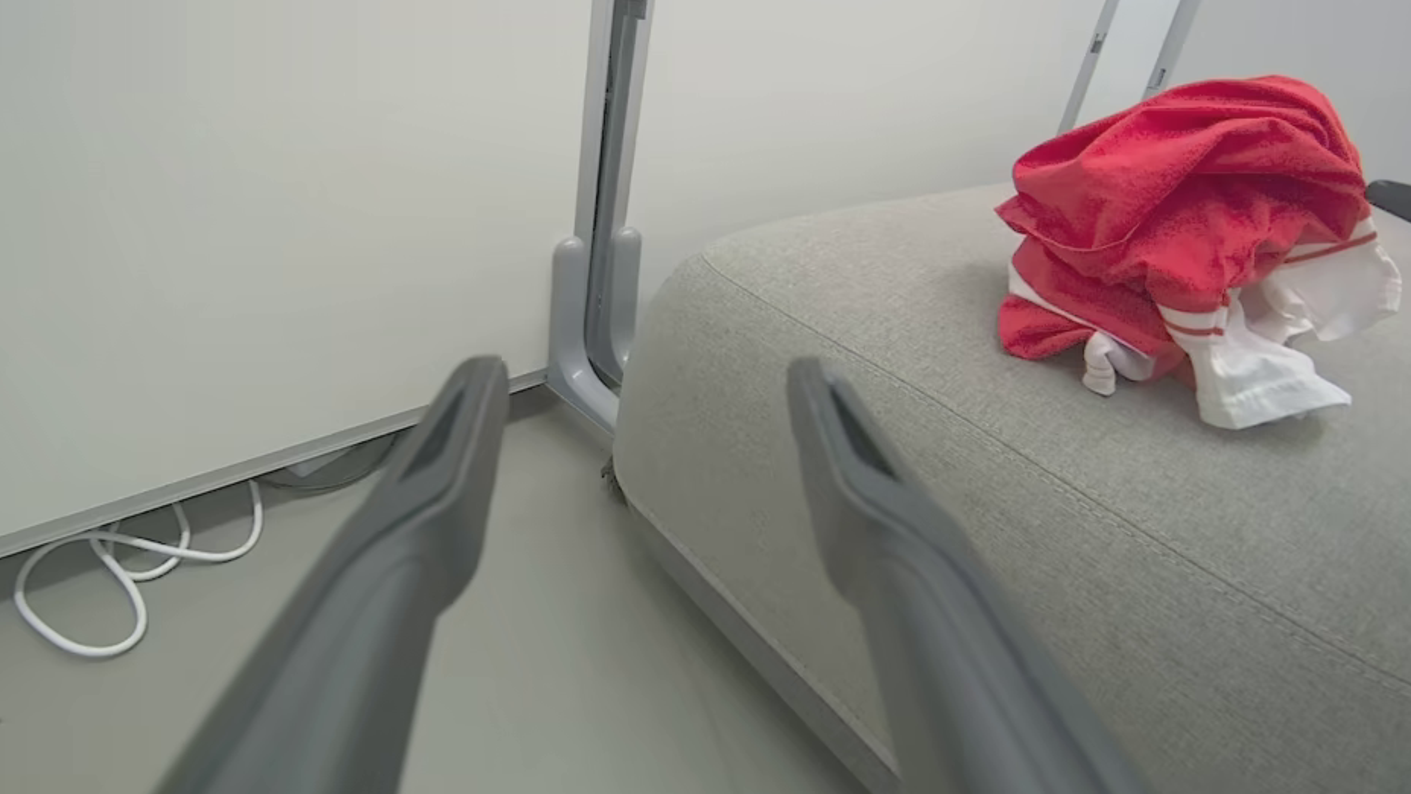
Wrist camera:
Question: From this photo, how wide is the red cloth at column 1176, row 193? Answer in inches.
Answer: 4.4 inches.

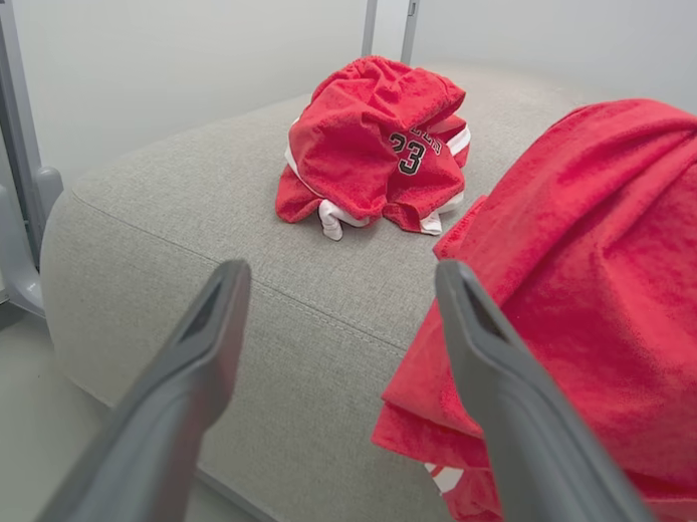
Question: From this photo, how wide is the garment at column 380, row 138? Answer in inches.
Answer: 5.9 inches.

